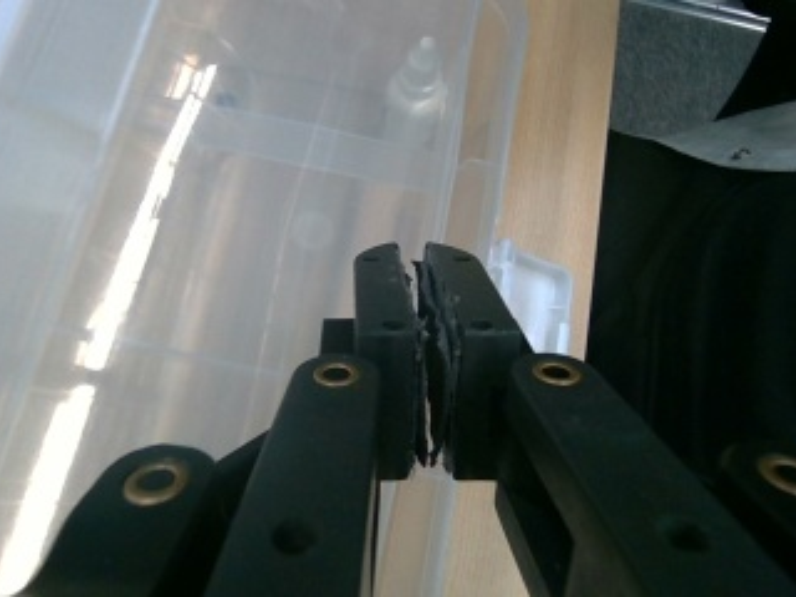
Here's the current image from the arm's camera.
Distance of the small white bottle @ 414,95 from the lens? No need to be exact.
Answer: 34 centimeters
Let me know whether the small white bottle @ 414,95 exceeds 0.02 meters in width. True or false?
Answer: True
